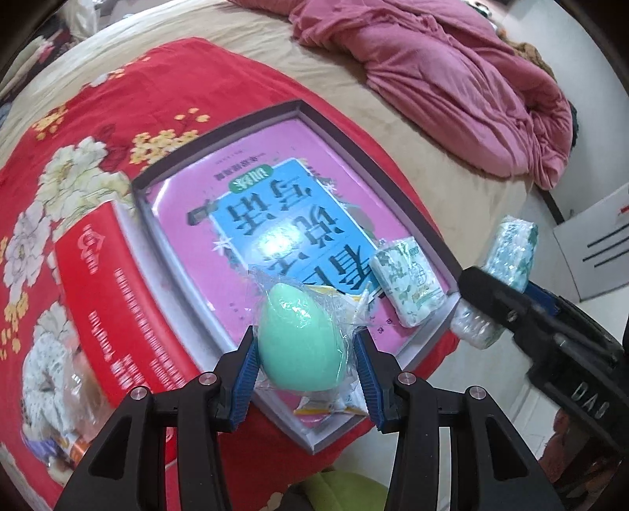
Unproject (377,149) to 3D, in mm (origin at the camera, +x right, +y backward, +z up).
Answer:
(83, -265, 147)

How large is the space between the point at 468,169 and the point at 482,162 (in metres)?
0.03

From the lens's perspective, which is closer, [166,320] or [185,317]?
[166,320]

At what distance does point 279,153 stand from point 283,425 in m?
0.27

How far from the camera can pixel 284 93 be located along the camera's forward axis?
0.936 feet

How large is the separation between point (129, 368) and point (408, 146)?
39.8 cm

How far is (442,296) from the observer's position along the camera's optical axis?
0.21 metres

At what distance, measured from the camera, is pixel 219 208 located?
0.730ft

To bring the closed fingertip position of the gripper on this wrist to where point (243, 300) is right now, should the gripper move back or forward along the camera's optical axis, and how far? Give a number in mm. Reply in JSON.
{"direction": "forward", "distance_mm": 74}

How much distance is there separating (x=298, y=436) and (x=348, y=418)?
44 mm

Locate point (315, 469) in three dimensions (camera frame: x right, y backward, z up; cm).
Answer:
(0.5, -17.5, -19.3)

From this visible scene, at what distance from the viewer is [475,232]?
0.29m

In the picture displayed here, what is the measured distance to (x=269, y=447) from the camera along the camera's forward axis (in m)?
0.17

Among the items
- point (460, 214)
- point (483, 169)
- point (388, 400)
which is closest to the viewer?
point (388, 400)

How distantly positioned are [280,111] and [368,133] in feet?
0.41

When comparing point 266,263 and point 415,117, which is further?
point 415,117

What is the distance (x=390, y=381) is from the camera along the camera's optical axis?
77 mm

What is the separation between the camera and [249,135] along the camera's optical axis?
0.816 ft

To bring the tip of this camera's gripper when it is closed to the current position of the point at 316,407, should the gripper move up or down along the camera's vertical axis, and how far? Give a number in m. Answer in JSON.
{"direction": "down", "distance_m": 0.070}

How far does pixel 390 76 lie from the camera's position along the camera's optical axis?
0.937 ft

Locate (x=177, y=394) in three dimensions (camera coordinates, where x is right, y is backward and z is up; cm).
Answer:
(-4.8, -7.0, -4.6)

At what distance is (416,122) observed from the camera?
31.2cm

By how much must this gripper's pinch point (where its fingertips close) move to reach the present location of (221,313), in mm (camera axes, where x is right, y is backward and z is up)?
(-77, -67, -3)

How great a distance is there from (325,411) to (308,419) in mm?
26

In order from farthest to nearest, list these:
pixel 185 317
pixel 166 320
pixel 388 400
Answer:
pixel 185 317 > pixel 166 320 > pixel 388 400

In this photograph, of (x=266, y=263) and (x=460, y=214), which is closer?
(x=266, y=263)

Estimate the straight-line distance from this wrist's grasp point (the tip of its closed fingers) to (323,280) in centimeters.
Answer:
9.4
